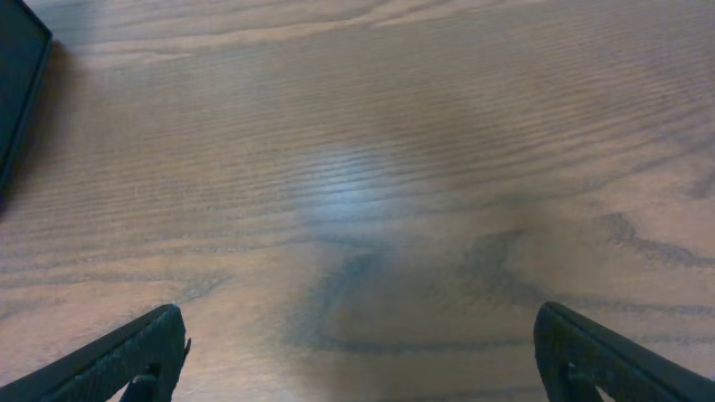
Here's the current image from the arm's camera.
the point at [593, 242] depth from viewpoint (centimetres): 19
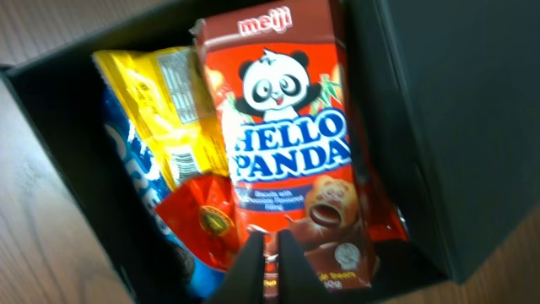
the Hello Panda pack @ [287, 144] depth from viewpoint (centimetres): 13
